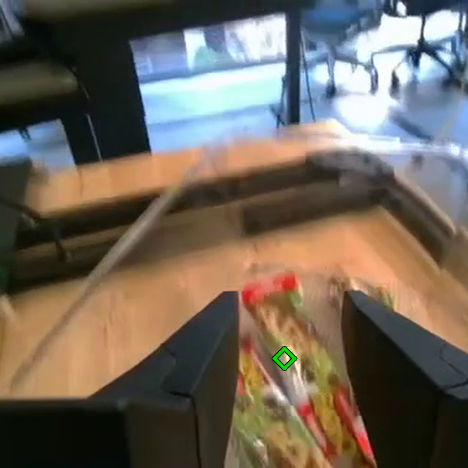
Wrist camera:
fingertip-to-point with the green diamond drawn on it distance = 143 millimeters
